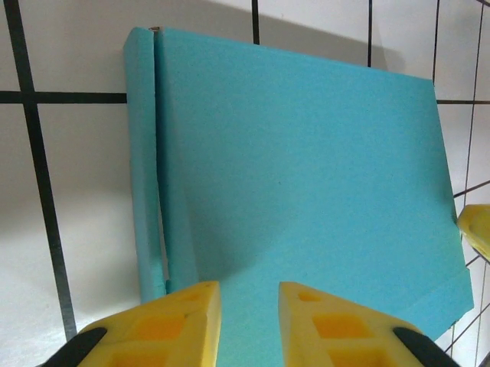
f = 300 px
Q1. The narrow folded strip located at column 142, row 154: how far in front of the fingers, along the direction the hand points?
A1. The approach-axis offset between the TCP and the narrow folded strip located at column 142, row 154 is 30 millimeters.

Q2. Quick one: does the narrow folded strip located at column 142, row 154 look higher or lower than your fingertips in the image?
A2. The narrow folded strip located at column 142, row 154 is higher in the image.

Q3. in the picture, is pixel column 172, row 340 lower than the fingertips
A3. Yes.

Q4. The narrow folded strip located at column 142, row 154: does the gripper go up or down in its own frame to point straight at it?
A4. In the tool frame, pointing straight at the narrow folded strip located at column 142, row 154 requires the gripper to move up.

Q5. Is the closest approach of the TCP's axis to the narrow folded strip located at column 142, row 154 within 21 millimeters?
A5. No.

